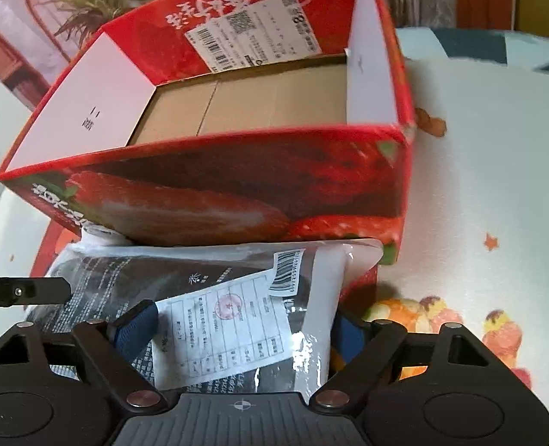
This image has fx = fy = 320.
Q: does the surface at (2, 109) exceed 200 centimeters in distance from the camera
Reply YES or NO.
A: NO
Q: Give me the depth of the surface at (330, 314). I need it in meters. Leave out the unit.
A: 0.117
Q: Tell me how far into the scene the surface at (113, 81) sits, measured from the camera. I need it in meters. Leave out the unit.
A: 0.292
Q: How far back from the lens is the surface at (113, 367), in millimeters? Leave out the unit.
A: 62
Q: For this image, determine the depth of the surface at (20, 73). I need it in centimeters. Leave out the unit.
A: 59.2
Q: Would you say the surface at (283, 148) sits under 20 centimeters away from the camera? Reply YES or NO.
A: YES
